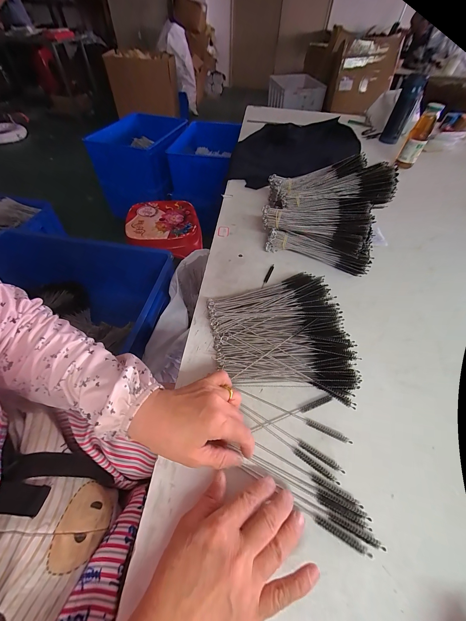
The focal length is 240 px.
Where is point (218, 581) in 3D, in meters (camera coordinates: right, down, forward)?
(-0.011, 0.204, 0.180)

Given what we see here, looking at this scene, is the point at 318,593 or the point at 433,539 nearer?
the point at 318,593

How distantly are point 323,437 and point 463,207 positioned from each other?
0.791 m

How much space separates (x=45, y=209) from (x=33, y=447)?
5.083 feet

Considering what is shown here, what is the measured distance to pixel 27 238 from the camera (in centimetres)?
80.7

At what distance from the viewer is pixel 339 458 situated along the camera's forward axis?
0.276 metres

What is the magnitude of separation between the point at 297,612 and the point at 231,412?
0.172m

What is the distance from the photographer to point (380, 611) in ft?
0.684

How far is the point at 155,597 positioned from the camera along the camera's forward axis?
7.05 inches

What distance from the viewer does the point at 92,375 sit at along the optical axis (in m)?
0.253

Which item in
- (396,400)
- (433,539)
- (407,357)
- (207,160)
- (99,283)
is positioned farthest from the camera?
(207,160)

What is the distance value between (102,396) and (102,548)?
164 mm

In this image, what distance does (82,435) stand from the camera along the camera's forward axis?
0.307 m

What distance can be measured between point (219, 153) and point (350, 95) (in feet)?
3.795

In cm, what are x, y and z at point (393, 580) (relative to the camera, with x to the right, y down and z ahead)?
(14.7, 24.8, 21.9)

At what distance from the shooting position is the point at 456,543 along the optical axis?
237mm

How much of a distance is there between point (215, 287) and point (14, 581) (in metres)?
0.402

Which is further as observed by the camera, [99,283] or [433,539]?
[99,283]

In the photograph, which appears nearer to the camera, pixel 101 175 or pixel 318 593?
pixel 318 593

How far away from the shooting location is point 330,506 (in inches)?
9.84

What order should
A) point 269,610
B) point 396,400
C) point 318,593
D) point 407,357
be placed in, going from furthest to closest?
point 407,357, point 396,400, point 318,593, point 269,610

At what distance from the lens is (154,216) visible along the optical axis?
37.72 inches

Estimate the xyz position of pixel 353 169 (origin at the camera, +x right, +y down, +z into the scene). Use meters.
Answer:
(0.244, -0.287, 0.487)
